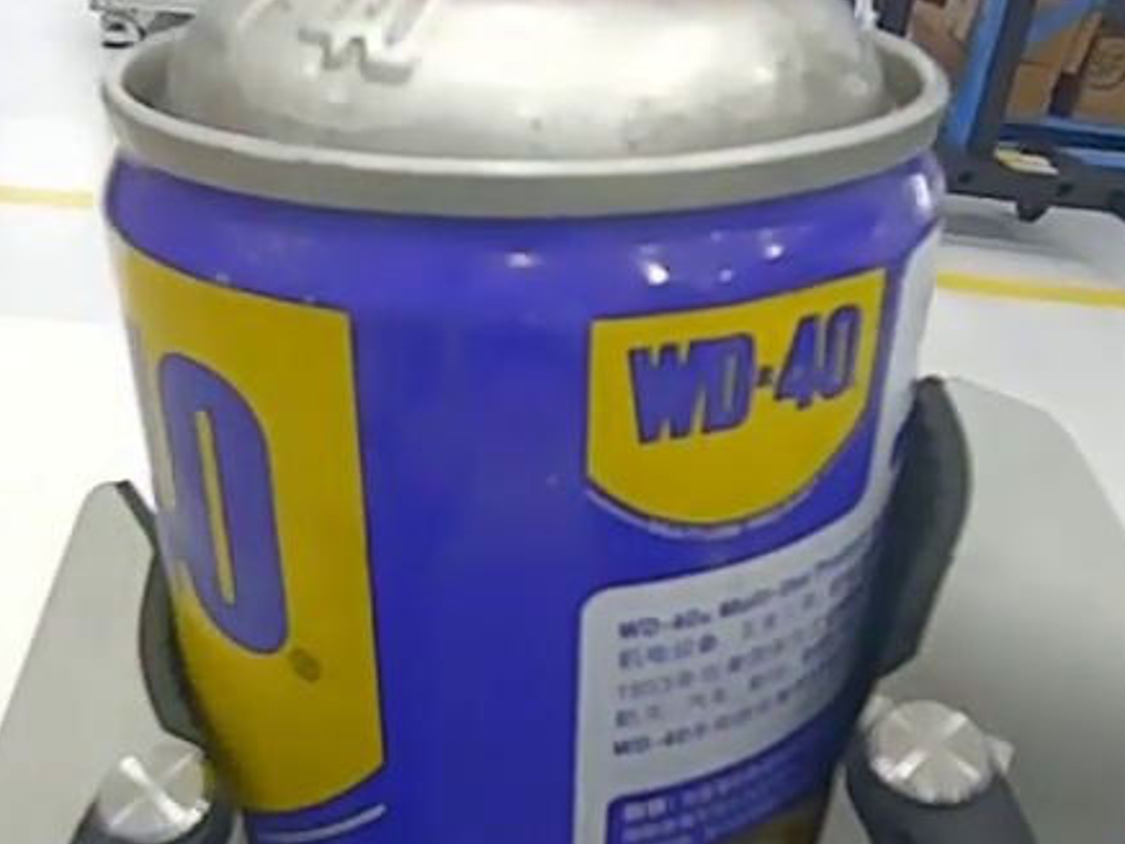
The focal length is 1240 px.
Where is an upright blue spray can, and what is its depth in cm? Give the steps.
Location: (505, 621)
Edge pixels: (131, 353), (918, 365)
Span in the image = √((918 − 131)² + (365 − 353)²) = 787 px
Physical span ≈ 5.5 cm
Distance from the camera = focal length × physical span ÷ span in the image = 1240 × 5.5 ÷ 787 = 8.7 cm
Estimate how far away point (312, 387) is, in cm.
7.7
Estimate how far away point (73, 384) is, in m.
0.45
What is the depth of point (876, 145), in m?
0.08
